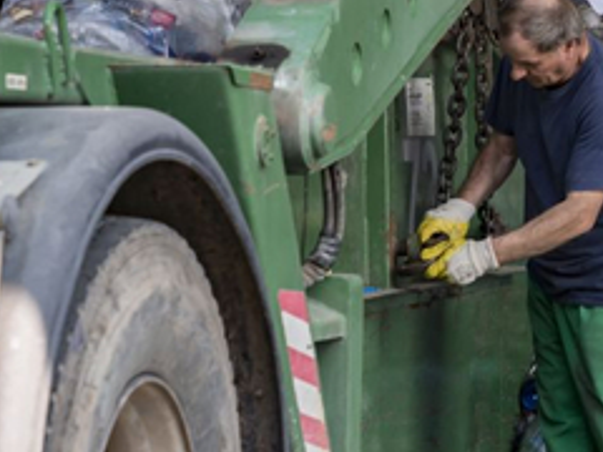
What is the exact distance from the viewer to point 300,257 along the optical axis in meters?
3.39

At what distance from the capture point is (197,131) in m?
2.90

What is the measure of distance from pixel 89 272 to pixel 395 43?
4.85 ft

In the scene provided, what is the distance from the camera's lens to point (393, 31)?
11.9ft

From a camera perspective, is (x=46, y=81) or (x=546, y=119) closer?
(x=46, y=81)

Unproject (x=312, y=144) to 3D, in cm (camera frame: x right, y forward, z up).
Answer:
(2, 314, 12)

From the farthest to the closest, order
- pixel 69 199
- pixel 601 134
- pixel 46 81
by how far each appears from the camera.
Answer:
pixel 601 134, pixel 46 81, pixel 69 199

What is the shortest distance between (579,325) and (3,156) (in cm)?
244

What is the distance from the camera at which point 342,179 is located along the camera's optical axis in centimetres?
356

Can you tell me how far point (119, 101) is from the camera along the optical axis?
289cm

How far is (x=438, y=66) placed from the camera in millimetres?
4617

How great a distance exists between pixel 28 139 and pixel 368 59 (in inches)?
50.4

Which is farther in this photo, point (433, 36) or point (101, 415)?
point (433, 36)

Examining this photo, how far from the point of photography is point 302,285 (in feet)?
10.3

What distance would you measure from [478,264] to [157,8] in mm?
908

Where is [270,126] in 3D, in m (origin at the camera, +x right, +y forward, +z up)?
(-0.04, 3.01, 0.13)

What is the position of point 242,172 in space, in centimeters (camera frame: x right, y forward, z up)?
(-8, 289, 7)

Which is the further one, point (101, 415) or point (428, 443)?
point (428, 443)

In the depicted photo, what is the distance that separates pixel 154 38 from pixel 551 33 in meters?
1.04

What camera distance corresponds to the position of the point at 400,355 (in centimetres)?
427

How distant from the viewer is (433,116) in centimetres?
456

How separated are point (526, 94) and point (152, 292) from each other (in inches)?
90.2

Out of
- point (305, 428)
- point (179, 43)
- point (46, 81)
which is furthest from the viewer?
point (179, 43)
